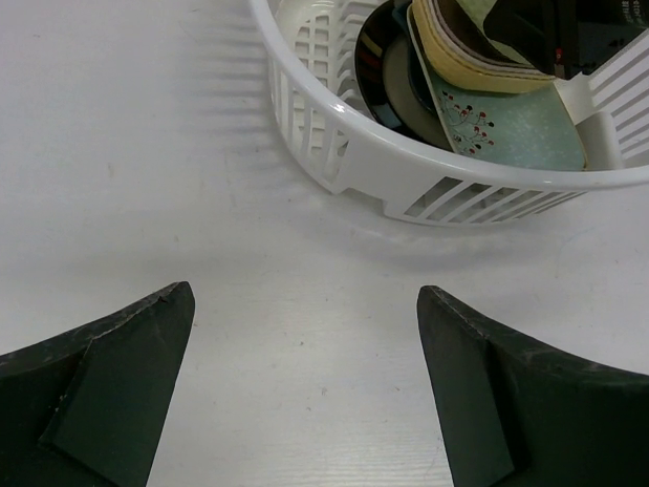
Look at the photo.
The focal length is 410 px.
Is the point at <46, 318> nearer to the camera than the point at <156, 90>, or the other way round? I'd say the point at <46, 318>.
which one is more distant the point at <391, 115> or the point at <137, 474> The point at <391, 115> is more distant.
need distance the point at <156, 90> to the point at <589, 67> Looks like 37.9 centimeters.
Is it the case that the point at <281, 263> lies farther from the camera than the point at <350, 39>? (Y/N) N
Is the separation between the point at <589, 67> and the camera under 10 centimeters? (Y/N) N
